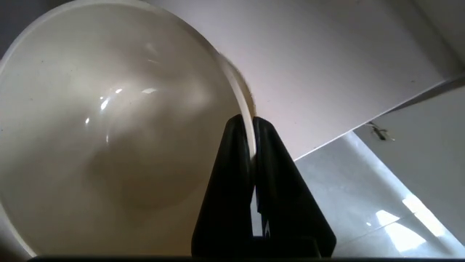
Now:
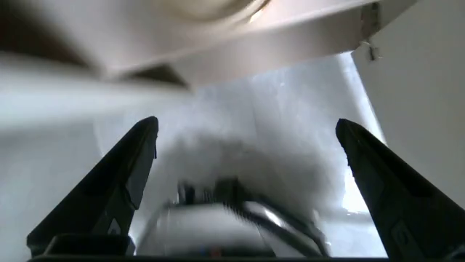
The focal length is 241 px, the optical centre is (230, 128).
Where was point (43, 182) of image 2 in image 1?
out of view
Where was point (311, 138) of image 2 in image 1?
[349, 230]
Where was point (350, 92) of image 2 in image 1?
[373, 165]
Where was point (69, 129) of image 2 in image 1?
out of view
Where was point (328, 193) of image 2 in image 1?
out of view
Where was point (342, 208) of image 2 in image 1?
out of view
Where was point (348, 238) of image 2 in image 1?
out of view
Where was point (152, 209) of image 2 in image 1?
out of view
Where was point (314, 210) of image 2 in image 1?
out of view
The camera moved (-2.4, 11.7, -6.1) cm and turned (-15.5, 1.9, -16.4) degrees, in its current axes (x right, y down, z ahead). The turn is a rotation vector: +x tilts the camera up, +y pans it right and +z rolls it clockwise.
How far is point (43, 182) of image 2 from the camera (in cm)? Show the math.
Same point in image 1: out of view, so can't triangulate
Estimated depth ≈ 64.8 cm
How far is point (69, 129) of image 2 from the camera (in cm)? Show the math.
Same point in image 1: out of view, so can't triangulate
Estimated depth ≈ 74.7 cm
